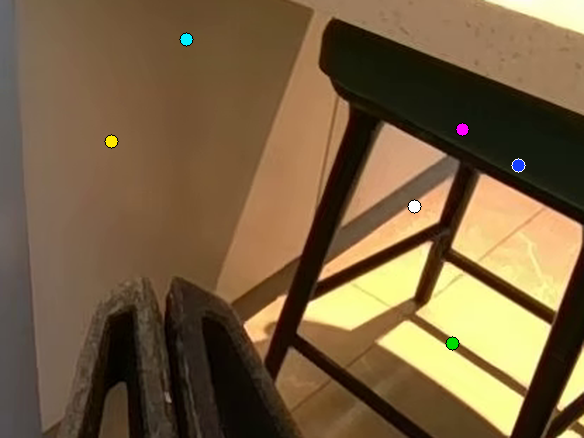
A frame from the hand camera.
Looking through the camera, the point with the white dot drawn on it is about 208.5 centimeters away.
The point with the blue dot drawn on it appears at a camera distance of 95.9 centimeters.
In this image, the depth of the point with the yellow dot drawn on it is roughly 109.2 centimeters.
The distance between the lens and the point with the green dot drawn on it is 170.3 centimeters.
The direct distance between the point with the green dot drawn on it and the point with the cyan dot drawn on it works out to 82.9 centimeters.
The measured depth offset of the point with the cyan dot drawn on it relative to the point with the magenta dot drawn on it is 15.7 centimeters.
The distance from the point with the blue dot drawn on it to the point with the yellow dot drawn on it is 45.4 centimeters.
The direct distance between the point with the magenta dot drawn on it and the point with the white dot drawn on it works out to 110.6 centimeters.
